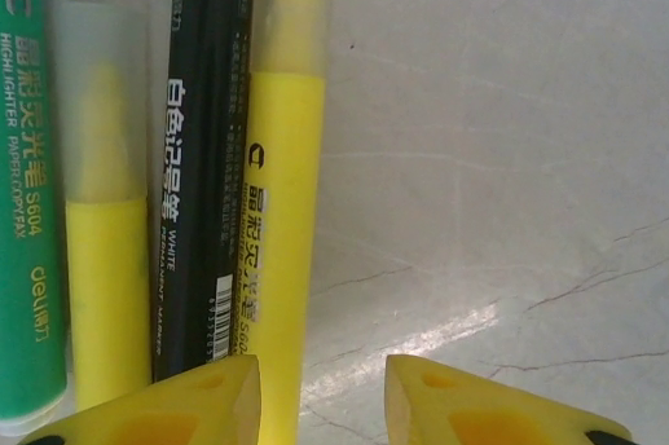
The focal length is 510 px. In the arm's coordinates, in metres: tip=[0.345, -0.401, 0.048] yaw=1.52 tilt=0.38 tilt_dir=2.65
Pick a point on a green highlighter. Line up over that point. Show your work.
Green highlighter: pixel (3, 149)
Spot straight below the gripper: (310, 347)
Gap right in the picture ≈ -0.055 m
Gap up in the picture ≈ 0.043 m
Picture right, in the arm's axes = (cos(yaw), sin(yaw)) = (cos(1.52), sin(1.52)) = (0.051, 0.999)
Picture up, in the arm's axes = (-sin(yaw), cos(yaw)) = (-0.999, 0.051)
Move = gap right · picture right + gap up · picture up = -0.055 · (0.051, 0.999) + 0.043 · (-0.999, 0.051) = (-0.046, -0.053) m
Goal = tip + move = (0.345, -0.401) + (-0.046, -0.053) = (0.299, -0.454) m
Distance to move = √((-0.046)² + (-0.053)²) = 0.070 m
Lined up already (within 0.02 m)? 0.070 ≥ 0.02, so no
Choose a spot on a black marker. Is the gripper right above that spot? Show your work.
Black marker: pixel (203, 123)
Spot straight below the gripper: (310, 347)
Gap right in the picture ≈ -0.020 m
Gap up in the picture ≈ 0.047 m
Picture right, in the arm's axes = (cos(yaw), sin(yaw)) = (cos(1.52), sin(1.52)) = (0.051, 0.999)
Picture up, in the arm's axes = (-sin(yaw), cos(yaw)) = (-0.999, 0.051)
Move = gap right · picture right + gap up · picture up = -0.020 · (0.051, 0.999) + 0.047 · (-0.999, 0.051) = (-0.048, -0.018) m
Goal = tip + move = (0.345, -0.401) + (-0.048, -0.018) = (0.297, -0.419) m
Distance to move = √((-0.048)² + (-0.018)²) = 0.051 m
Lined up (within 0.02 m)? 0.051 ≥ 0.02, so no
